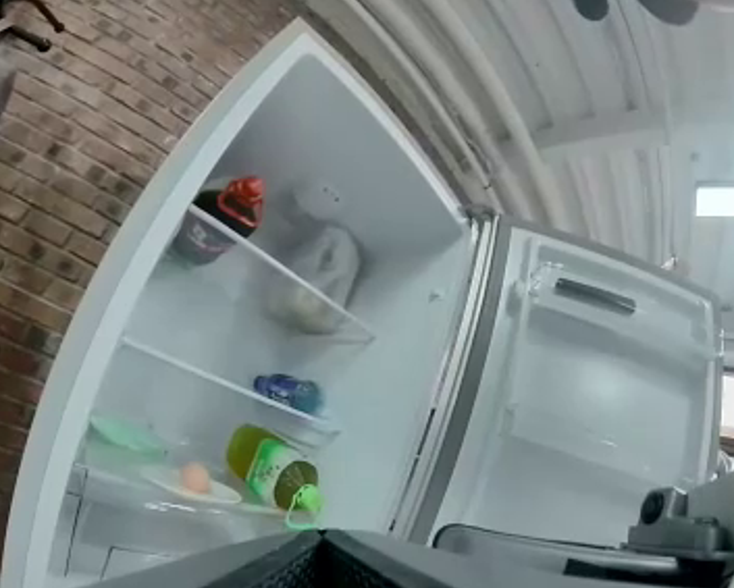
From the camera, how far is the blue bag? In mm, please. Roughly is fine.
I can't answer that: there isn't a blue bag in the photo.
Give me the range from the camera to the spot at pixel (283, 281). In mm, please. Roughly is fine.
685 mm from the camera.
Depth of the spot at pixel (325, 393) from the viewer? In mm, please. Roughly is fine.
629 mm, roughly.
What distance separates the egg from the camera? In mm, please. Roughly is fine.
The egg sits about 338 mm away.
